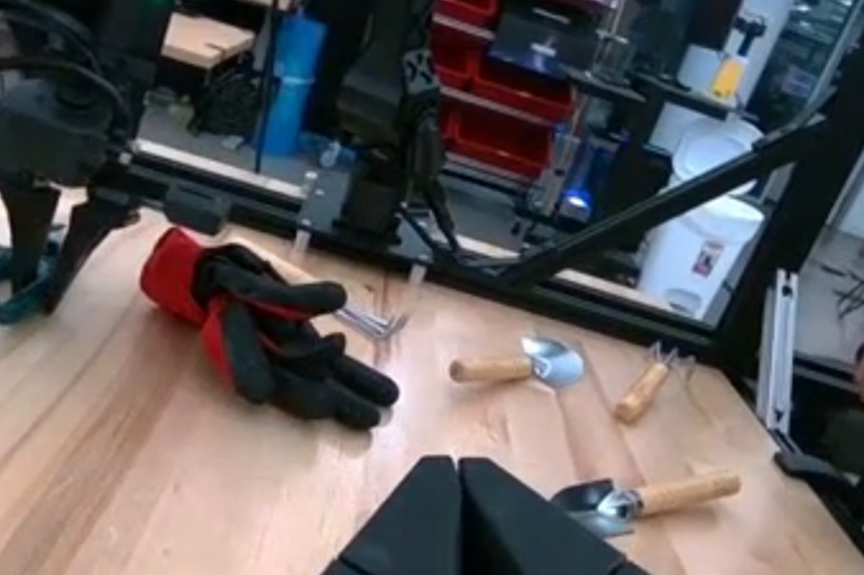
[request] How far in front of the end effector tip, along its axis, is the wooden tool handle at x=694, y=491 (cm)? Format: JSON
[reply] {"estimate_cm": 35.3}
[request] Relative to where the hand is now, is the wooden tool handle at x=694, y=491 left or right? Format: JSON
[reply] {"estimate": "right"}
